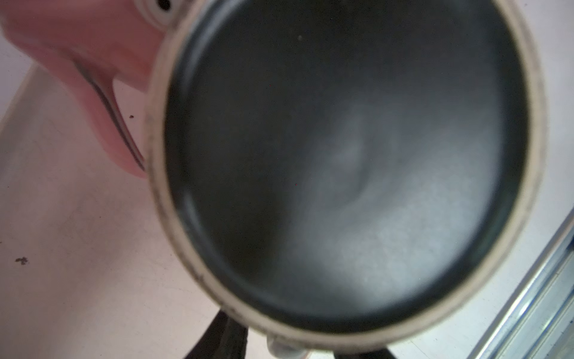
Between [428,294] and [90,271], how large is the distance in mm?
223

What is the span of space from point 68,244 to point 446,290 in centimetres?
23.7

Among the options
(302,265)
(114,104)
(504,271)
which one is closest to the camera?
(302,265)

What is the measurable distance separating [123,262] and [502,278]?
32.9cm

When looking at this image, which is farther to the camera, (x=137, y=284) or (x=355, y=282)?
(x=137, y=284)

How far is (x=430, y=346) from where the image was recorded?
18.4 centimetres

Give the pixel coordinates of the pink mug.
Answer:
(78, 46)

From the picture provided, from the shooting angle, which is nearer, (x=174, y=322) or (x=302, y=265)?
(x=302, y=265)

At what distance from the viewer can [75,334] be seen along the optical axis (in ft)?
0.53

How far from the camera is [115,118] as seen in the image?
5.89 inches

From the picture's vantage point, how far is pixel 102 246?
0.514 feet

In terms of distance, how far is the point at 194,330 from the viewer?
0.546 ft

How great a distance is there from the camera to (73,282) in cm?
15.7

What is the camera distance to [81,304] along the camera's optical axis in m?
0.16

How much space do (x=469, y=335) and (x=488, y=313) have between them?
1.03 inches

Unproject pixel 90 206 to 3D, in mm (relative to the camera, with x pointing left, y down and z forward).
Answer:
(152, 22, 154)

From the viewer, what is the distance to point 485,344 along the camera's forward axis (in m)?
0.19

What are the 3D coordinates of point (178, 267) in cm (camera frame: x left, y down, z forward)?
(8.9, 6.9, 16.1)
